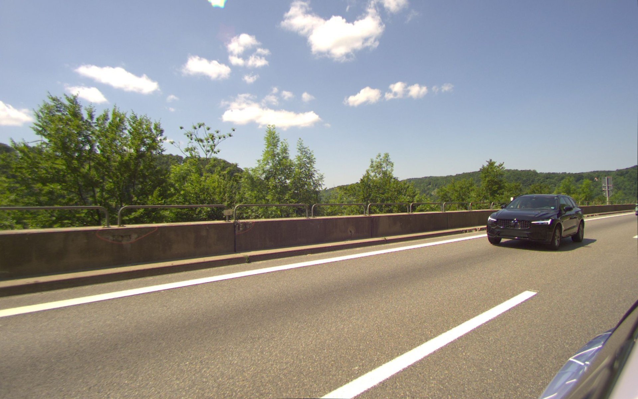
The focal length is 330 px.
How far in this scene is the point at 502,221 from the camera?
10274mm

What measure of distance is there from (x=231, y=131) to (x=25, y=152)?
11250 millimetres

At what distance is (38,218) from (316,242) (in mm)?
10007

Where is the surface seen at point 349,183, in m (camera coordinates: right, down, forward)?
(2.66, -0.95, 25.55)

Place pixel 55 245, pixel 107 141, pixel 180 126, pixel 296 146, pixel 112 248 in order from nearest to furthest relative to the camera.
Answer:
pixel 55 245 → pixel 112 248 → pixel 107 141 → pixel 296 146 → pixel 180 126

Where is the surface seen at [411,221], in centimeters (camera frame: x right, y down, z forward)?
(368, 94, 1258)

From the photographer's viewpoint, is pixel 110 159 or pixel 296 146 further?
pixel 296 146

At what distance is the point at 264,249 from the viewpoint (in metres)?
8.30

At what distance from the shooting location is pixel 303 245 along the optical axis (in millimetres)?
8994

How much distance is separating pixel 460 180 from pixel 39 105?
114 ft

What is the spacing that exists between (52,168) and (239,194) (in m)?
8.01

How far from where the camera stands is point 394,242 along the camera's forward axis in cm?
1063

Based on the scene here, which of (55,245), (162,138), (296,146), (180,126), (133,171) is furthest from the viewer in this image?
(180,126)

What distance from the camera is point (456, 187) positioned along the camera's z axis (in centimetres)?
3318

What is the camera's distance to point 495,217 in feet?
34.9

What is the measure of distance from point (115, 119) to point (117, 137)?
4.08 feet

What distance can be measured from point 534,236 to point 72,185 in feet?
48.6

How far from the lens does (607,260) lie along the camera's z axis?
25.3ft

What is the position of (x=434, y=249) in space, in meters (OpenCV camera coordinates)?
(3.38, 1.48, 9.35)

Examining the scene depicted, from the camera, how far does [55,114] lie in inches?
439

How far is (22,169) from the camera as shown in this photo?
1182 cm

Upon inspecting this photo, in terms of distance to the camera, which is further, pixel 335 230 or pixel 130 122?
pixel 130 122

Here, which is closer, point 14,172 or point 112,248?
point 112,248
